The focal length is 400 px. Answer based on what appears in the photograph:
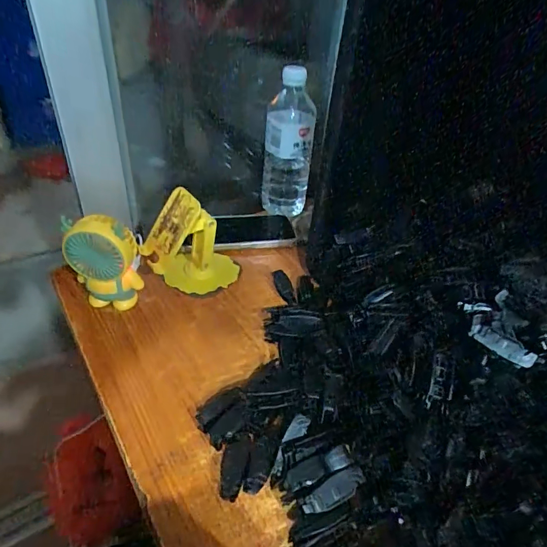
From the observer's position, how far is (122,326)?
43.6 cm

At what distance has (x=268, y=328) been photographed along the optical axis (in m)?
0.441

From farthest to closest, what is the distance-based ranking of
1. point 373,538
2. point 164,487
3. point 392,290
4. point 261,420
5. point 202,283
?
1. point 202,283
2. point 392,290
3. point 261,420
4. point 164,487
5. point 373,538

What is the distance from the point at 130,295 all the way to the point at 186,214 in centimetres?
11.1

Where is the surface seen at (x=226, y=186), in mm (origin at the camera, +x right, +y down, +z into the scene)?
(-90, -165, 768)

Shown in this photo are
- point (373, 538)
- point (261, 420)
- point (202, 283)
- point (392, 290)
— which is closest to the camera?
point (373, 538)

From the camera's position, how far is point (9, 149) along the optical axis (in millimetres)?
1802

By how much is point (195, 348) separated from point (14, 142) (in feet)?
6.102

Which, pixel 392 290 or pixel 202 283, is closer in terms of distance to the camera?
pixel 392 290

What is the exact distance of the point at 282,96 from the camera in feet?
1.834

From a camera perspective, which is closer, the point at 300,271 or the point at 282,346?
the point at 282,346

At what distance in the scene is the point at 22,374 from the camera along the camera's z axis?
3.463 ft

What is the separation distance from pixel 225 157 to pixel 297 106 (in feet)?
0.557

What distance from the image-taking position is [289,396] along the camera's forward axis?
348 millimetres

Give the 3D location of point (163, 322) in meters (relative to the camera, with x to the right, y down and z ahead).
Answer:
(-0.123, 0.055, 0.449)

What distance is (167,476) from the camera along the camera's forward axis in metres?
0.314

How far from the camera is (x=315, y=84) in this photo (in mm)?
563

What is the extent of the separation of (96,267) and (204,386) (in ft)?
0.539

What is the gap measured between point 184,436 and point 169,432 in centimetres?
1.4

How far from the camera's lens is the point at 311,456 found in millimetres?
300

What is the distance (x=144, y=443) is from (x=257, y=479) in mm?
99

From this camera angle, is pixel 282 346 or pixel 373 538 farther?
pixel 282 346

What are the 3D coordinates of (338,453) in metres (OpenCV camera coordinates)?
(0.048, 0.134, 0.299)
